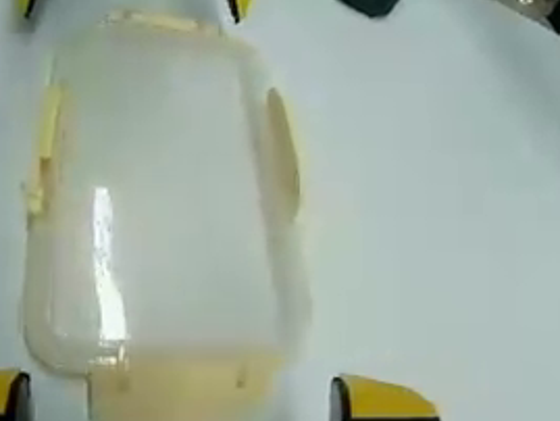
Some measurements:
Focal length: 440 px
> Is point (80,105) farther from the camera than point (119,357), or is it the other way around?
Point (80,105)
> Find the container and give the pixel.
(159,207)
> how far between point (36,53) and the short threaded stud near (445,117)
No short threaded stud visible
